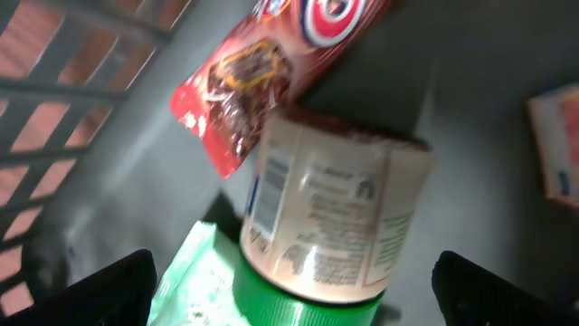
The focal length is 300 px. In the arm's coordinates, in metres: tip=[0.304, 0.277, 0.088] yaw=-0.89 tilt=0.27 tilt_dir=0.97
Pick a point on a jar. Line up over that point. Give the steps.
Jar: at (330, 217)
Going straight down, the gripper lands at: (289, 262)
Offset right in the picture: about 0.012 m
Offset up in the picture: about 0.017 m
Picture right, in the arm's axes = (cos(yaw), sin(yaw)) = (cos(-0.89), sin(-0.89)) = (0.629, -0.777)
Picture up, in the arm's axes = (-sin(yaw), cos(yaw)) = (0.777, 0.629)
Move = offset right * picture right + offset up * picture up = 0.012 * (0.629, -0.777) + 0.017 * (0.777, 0.629) = (0.021, 0.001) m
Target = tip + move = (0.304, 0.277) + (0.021, 0.001) = (0.325, 0.278) m
Length of the move = sqrt(0.021^2 + 0.001^2) = 0.021 m
Lined up before moving (within 0.02 m)? 0.021 >= 0.02, so no
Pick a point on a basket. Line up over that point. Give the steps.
Basket: at (54, 91)
Going straight down, the gripper lands at: (289, 262)
Offset right in the picture: about -0.086 m
Offset up in the picture: about 0.056 m
Picture right, in the arm's axes = (cos(yaw), sin(yaw)) = (cos(-0.89), sin(-0.89)) = (0.629, -0.777)
Picture up, in the arm's axes = (-sin(yaw), cos(yaw)) = (0.777, 0.629)
Move = offset right * picture right + offset up * picture up = -0.086 * (0.629, -0.777) + 0.056 * (0.777, 0.629) = (-0.011, 0.102) m
Target = tip + move = (0.304, 0.277) + (-0.011, 0.102) = (0.293, 0.379) m
Length of the move = sqrt((-0.011)^2 + 0.102^2) = 0.103 m
Lined up before moving (within 0.02 m)? 0.103 >= 0.02, so no
